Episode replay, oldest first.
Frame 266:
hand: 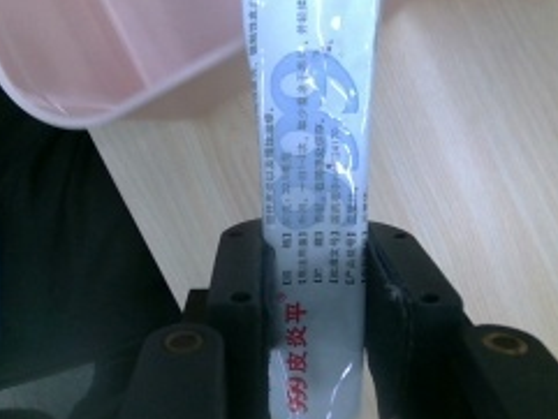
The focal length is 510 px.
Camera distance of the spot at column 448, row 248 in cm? ~27.2 centimeters.
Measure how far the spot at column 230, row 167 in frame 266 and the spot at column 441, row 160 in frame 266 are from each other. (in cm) ~11.1 centimeters.
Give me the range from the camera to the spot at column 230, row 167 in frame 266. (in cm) ~27.3 centimeters.
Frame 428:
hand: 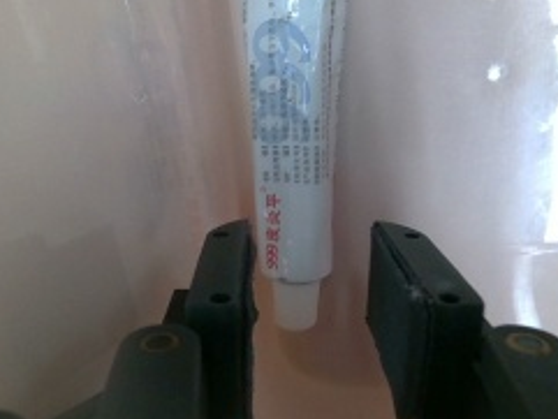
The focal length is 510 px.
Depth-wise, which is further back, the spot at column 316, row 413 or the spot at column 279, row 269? The spot at column 316, row 413.
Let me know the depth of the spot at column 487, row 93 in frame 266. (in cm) ~25.8 centimeters.
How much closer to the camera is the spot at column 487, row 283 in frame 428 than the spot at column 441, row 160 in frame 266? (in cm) 10.7 centimeters.
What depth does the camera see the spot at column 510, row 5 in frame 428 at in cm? ~13.4 centimeters.
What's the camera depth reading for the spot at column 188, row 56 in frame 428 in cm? ~15.7 centimeters.
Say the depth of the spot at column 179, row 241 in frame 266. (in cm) ~28.1 centimeters.
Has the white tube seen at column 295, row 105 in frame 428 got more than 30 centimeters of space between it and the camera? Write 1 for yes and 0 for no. 0
